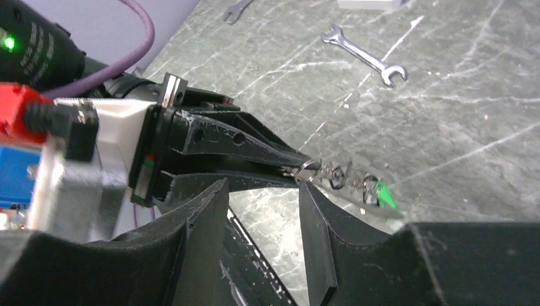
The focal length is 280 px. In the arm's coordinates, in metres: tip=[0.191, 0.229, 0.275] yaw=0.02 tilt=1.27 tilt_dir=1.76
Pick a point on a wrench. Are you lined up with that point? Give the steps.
Wrench: at (334, 38)
Going straight down, the gripper lands at: (365, 227)
Gap right in the image ≈ -0.016 m
Gap up in the image ≈ 0.314 m
Image right, in the arm's axes = (cos(yaw), sin(yaw)) = (cos(0.02), sin(0.02)) = (1.000, 0.020)
Image up, in the arm's axes = (-sin(yaw), cos(yaw)) = (-0.020, 1.000)
Move = gap right · image right + gap up · image up = -0.016 · (1.000, 0.020) + 0.314 · (-0.020, 1.000) = (-0.022, 0.314) m
Goal = tip + move = (0.191, 0.229) + (-0.022, 0.314) = (0.169, 0.543) m
Length of the move = √((-0.022)² + 0.314²) = 0.315 m
Lined up (within 0.02 m)? 0.315 ≥ 0.02, so no
